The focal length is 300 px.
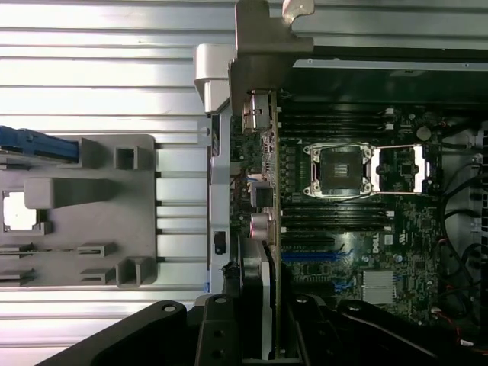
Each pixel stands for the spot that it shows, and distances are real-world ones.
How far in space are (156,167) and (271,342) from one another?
1.118 feet

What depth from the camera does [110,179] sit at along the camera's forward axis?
412 millimetres

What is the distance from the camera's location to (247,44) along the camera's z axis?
100 mm

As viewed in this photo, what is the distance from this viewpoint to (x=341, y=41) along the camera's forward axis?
42.1 cm

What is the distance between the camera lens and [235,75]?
0.380ft

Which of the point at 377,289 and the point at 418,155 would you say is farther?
the point at 377,289

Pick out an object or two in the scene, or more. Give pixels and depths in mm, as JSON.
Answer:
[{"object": "gpu", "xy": [269, 251], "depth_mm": 136}, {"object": "CPU socket", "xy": [339, 169], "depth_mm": 404}]

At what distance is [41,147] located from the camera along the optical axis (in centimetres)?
30.5

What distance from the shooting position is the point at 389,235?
0.41 meters

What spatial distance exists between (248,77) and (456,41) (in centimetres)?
45.7

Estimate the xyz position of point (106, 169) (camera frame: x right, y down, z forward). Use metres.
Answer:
(-0.188, -0.023, 0.411)

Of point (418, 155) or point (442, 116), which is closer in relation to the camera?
point (418, 155)

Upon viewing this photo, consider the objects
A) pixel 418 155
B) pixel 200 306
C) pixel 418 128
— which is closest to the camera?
pixel 200 306

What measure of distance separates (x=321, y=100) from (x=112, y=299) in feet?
1.31

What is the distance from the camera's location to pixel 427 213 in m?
0.41

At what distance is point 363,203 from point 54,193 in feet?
1.19

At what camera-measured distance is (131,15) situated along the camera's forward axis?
1.364 feet

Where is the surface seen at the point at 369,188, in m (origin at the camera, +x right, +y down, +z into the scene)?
(0.169, 0.003, 0.401)
